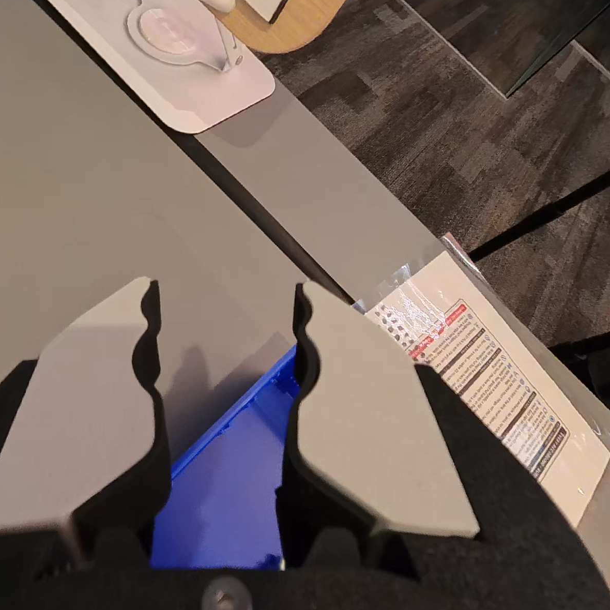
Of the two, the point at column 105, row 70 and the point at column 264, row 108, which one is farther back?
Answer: the point at column 264, row 108
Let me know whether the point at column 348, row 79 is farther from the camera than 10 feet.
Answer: no
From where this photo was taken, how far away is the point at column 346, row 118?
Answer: about 5.8 feet
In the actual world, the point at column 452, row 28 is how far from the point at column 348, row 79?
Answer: about 3.5 feet
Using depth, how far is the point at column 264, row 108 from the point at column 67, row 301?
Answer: about 1.0 feet
